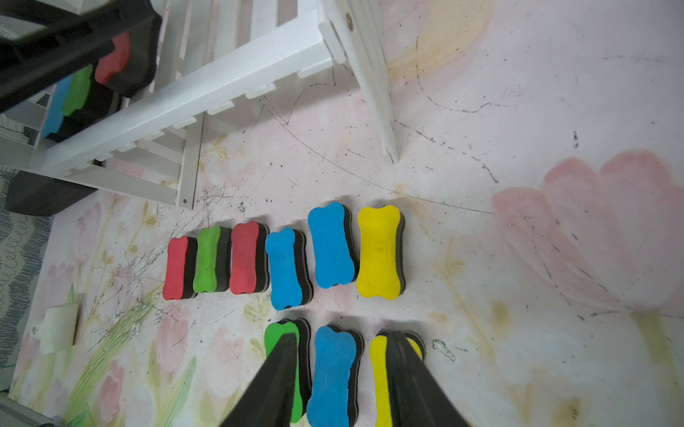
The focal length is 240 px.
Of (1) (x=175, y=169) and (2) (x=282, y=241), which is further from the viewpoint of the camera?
(1) (x=175, y=169)

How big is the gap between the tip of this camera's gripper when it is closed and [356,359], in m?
0.12

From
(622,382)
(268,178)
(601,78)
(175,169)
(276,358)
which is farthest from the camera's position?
(175,169)

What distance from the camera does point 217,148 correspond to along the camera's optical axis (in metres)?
0.34

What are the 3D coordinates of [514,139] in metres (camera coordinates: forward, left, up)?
(0.194, -0.143, 0.053)

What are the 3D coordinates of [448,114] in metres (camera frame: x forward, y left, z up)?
(0.220, -0.101, 0.081)

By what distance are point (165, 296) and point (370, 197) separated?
0.27m

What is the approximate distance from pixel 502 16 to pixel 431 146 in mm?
129

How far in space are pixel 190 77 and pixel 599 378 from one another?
0.989 feet

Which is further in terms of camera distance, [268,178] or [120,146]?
[268,178]

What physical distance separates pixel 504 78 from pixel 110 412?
58.0 centimetres

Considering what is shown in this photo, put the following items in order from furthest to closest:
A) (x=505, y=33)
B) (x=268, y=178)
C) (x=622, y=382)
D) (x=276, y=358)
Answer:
(x=268, y=178) → (x=505, y=33) → (x=622, y=382) → (x=276, y=358)

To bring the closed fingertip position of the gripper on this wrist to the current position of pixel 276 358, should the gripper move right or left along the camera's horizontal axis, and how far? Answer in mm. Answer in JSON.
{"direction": "left", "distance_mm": 21}

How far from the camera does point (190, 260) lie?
0.29m

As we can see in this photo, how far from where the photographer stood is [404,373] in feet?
0.24

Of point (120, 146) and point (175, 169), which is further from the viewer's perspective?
point (175, 169)

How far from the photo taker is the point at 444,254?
19.7 cm

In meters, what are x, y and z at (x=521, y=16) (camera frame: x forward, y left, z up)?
(0.212, -0.163, 0.159)

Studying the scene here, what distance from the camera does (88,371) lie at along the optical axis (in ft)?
1.16

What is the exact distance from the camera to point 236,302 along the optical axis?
272mm

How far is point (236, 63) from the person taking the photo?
0.13 meters

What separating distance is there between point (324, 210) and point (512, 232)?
15.4cm

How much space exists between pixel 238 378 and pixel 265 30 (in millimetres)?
291

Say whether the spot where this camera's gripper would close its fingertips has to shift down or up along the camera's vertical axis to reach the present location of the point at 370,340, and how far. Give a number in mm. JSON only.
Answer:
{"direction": "down", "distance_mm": 55}

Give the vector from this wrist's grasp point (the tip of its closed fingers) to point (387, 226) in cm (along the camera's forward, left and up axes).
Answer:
(10.4, -4.0, 3.7)

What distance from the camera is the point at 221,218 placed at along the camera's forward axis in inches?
12.21

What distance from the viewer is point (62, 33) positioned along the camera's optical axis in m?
0.10
